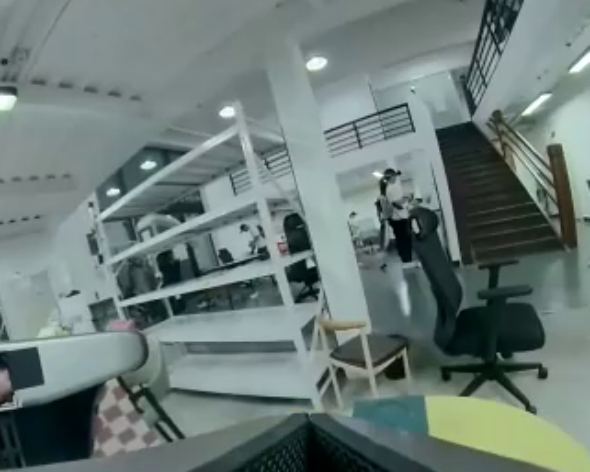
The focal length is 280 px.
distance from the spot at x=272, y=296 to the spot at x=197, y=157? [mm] It's about 2970 mm.
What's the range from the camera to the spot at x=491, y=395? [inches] About 45.6 in.
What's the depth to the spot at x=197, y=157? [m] That's 1.725 m.
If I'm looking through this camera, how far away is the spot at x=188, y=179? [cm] Maybe 211.6 cm.
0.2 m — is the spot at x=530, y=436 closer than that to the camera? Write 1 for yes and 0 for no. 0
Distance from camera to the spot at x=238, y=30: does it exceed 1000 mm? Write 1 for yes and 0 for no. 1
